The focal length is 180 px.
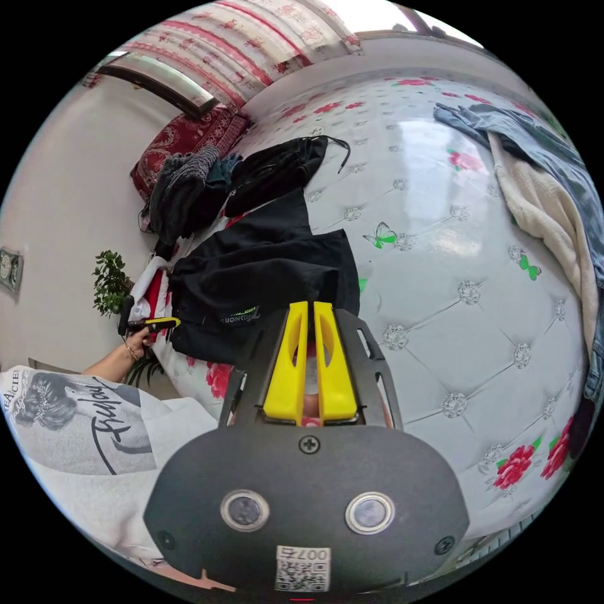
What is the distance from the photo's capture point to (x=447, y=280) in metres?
0.229

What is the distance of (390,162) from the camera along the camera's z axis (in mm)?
334

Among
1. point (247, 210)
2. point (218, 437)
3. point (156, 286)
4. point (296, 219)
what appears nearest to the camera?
point (218, 437)

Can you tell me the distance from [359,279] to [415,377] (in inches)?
7.59

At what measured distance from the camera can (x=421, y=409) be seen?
20.4cm

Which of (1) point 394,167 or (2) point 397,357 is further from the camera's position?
(1) point 394,167

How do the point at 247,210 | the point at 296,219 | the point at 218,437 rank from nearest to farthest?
the point at 218,437 → the point at 296,219 → the point at 247,210

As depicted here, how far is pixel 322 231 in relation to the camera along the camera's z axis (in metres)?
0.389

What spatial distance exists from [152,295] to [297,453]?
1175 mm

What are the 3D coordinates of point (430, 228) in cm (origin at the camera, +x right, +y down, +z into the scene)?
(24.1, -15.0, 25.9)

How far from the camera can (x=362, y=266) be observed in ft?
1.034

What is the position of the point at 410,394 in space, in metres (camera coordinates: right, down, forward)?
(0.165, 0.130, 0.220)

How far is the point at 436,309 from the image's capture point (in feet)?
0.753

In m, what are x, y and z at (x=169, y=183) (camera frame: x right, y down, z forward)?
(-0.558, -0.527, 0.504)

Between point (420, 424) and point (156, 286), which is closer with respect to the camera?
point (420, 424)

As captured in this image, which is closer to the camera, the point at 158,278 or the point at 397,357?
the point at 397,357

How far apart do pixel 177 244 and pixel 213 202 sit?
25.12 inches

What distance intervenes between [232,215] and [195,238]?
1.272ft

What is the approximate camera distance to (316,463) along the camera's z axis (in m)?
0.040

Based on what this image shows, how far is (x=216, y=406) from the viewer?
0.427 metres

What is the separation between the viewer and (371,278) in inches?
11.83

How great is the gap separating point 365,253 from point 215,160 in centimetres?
84.2

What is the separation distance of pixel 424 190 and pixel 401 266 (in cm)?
20.3
